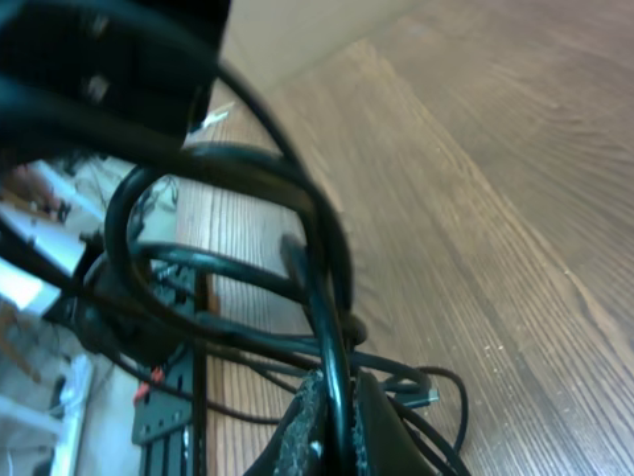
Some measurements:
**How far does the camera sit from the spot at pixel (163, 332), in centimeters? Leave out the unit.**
44.6

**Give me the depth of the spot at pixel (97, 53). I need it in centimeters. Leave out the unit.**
12.9

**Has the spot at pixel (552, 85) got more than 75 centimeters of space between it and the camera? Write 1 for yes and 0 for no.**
0

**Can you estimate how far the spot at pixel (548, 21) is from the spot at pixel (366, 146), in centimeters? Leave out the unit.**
32.5

